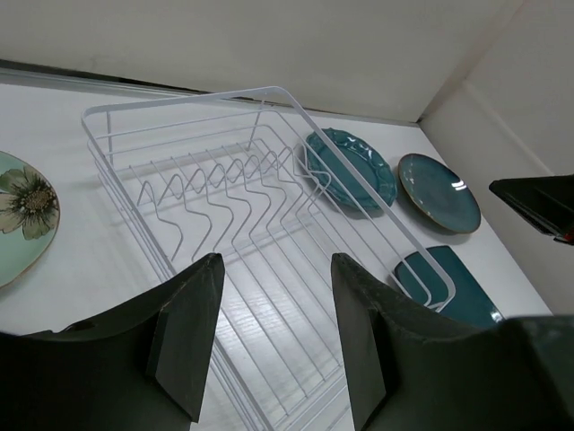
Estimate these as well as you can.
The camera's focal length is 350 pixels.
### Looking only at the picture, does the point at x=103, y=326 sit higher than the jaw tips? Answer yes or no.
No.

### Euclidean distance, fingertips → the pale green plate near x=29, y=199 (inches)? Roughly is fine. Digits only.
15

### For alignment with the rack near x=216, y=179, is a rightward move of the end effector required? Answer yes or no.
No.

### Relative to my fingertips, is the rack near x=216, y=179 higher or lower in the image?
Higher.

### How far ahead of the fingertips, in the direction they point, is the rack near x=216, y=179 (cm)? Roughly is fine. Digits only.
31

